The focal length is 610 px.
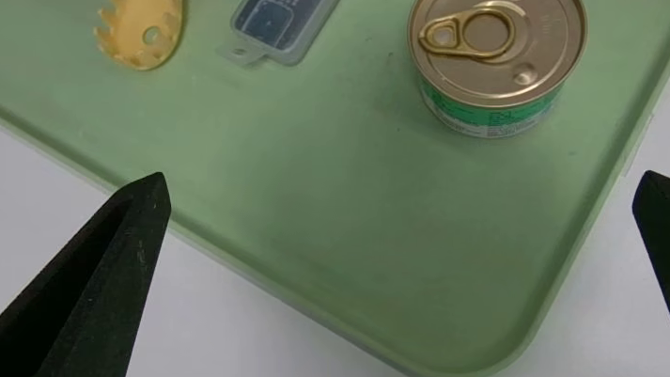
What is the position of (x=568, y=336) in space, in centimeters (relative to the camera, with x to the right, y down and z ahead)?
(9.0, 5.7, 23.0)

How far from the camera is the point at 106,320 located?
91mm

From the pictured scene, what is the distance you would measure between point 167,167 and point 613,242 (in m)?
0.194

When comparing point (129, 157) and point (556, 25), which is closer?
point (556, 25)

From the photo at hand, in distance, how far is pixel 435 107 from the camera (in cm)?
25.5

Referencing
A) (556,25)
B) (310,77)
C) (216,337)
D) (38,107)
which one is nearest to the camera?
(556,25)

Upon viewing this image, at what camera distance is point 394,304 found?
24.4cm

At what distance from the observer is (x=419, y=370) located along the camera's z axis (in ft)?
0.765

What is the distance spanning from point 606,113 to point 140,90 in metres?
0.211

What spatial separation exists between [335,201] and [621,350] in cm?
12.7

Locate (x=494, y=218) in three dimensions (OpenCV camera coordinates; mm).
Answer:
(65, 12, 247)

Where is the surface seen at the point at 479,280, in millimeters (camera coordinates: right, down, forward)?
(58, 37, 241)

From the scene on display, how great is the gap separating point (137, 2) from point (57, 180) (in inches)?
3.65

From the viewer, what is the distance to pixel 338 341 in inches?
9.65

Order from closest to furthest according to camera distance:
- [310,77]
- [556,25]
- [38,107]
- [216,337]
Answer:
[556,25] < [216,337] < [310,77] < [38,107]

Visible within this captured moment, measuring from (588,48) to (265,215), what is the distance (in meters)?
0.157

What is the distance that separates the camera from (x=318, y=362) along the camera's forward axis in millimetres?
244

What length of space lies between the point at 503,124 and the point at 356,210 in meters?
0.069

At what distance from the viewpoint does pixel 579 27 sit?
0.226m

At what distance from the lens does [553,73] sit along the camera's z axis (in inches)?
8.83

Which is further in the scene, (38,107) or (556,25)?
(38,107)

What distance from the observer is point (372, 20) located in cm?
28.4

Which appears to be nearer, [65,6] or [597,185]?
[597,185]
